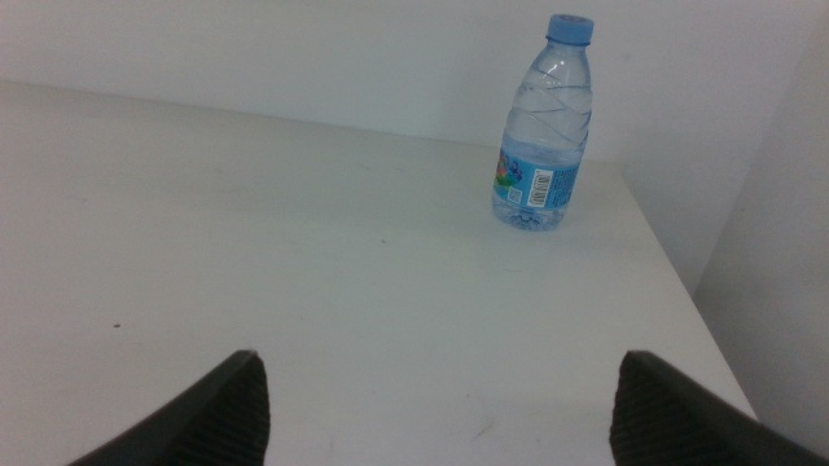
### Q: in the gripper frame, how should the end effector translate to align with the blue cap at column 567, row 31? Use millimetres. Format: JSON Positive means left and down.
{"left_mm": -102, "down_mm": -59}

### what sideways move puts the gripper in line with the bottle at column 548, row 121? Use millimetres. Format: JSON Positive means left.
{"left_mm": -93}

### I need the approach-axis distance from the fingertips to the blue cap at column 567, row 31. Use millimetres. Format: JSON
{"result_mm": 345}

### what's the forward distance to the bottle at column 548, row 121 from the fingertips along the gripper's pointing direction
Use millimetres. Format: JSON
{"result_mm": 346}

